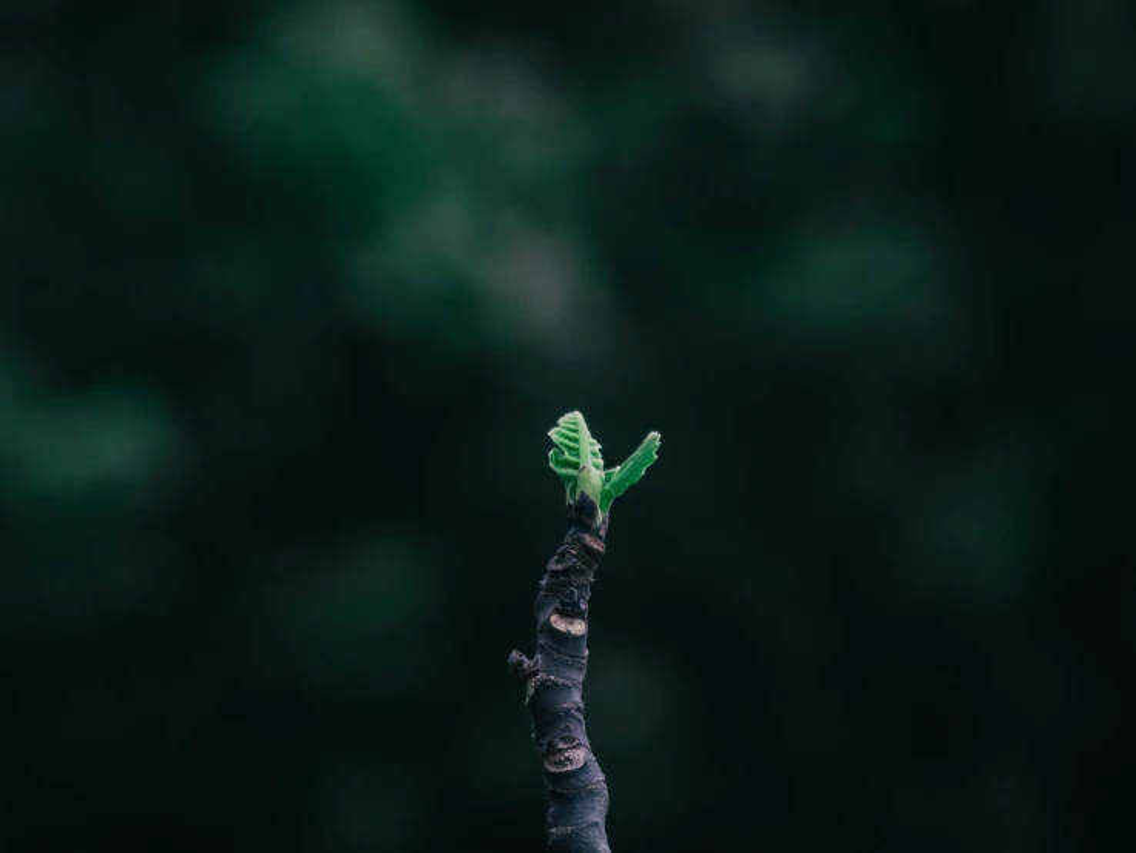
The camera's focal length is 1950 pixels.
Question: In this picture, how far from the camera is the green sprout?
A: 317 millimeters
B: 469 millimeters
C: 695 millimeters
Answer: B

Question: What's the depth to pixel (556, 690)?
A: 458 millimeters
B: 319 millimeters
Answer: A

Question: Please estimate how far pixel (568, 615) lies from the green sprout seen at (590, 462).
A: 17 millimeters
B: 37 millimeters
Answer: B

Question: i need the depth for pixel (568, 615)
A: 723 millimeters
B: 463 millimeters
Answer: B

